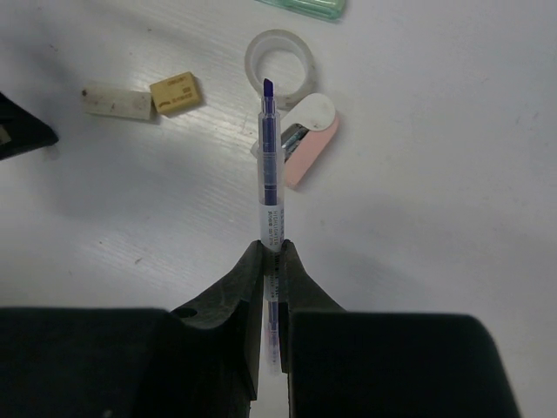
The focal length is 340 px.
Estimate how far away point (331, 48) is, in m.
0.255
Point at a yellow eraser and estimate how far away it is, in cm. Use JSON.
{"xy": [175, 93], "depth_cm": 24.9}
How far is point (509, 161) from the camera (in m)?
0.258
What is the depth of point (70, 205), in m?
0.270
